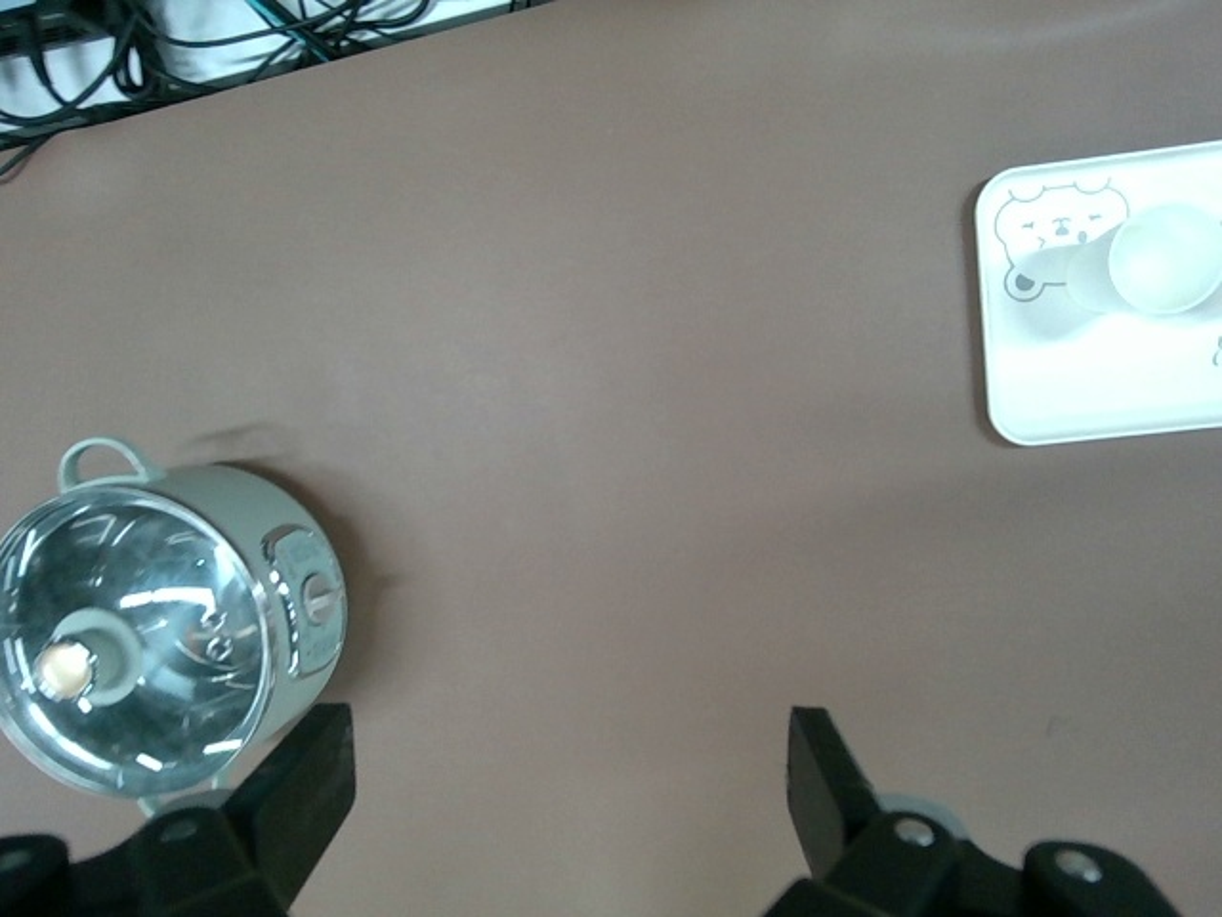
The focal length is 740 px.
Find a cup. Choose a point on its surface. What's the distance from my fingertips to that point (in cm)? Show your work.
Where the fingertips would meet: pixel (570, 746), depth ≈ 16.4 cm
Cup: pixel (1156, 266), depth ≈ 51.4 cm
Forward = object depth - fingertip depth = 51.4 - 16.4 = 35.0 cm
Right of the fingertips ≈ 38.8 cm
Down from the fingertips ≈ -20.3 cm
Distance = √(forward² + right² + down²) = √(35.0² + 38.8² + (-20.3)²) = 56.1 cm
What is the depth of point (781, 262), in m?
0.613
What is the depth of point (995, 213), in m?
0.591
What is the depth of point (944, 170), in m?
0.596
